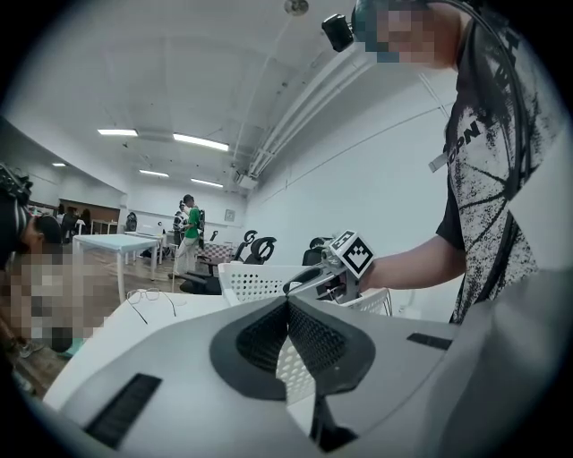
estimated depth of the basket at column 255, row 282: 0.4 meters
estimated depth of point column 295, row 188: 2.3 meters
estimated depth of point column 377, row 210: 1.0 meters
estimated depth of point column 384, row 161: 1.0 meters
estimated depth of point column 311, row 175: 2.0 meters
estimated depth of point column 320, row 196: 1.7 meters
depth reading for point column 316, row 168: 1.9 meters
